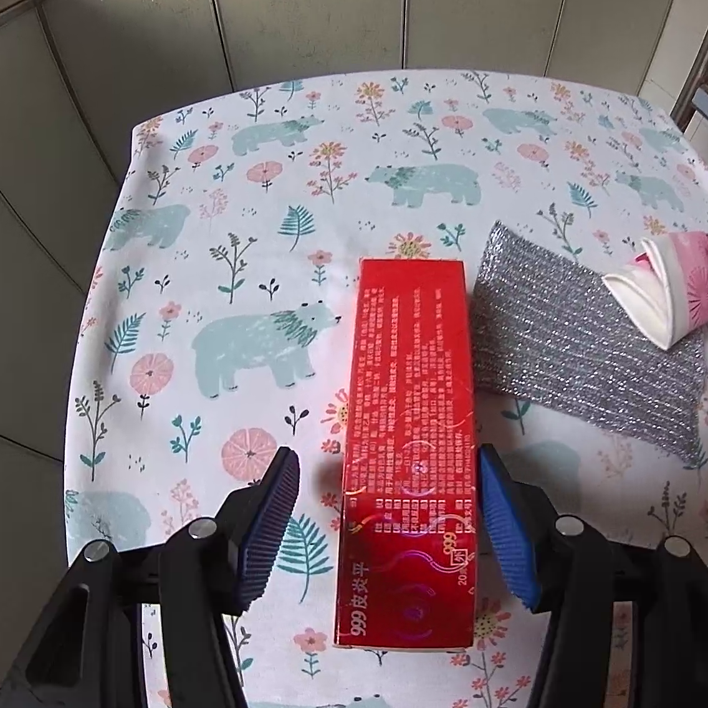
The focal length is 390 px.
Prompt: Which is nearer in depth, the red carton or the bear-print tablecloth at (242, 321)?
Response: The red carton

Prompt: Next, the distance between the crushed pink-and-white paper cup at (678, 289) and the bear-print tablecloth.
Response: 19.7 centimetres

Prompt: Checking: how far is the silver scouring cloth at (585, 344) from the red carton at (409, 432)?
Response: 9.2 centimetres

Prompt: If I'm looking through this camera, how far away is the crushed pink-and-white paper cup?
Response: 13.4 centimetres

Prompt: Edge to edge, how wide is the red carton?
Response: 3.9 centimetres

